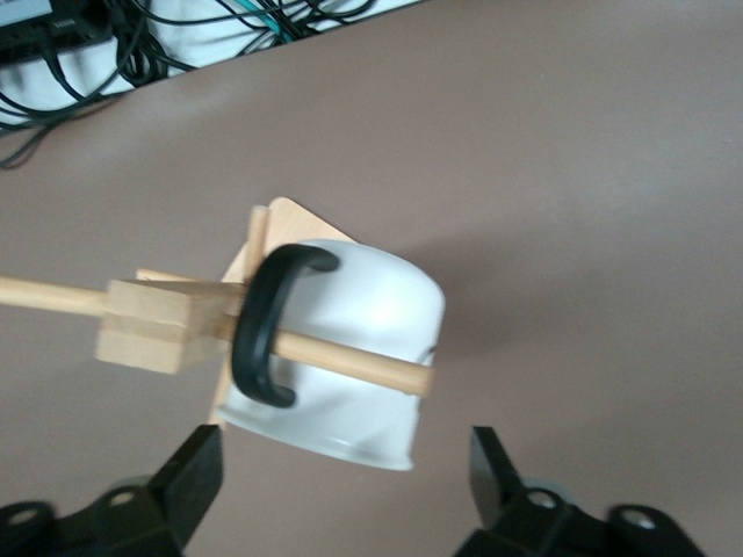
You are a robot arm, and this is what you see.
the move, not forward, that aims the claw at the black handle at pixel (269, 289), in metres? Round it. Digits only. Positive means right and down. Answer: (-0.03, -0.06)
What distance separates the black handle at pixel (269, 289) from the camera, in metres? Round it. Digits only. Answer: 0.15
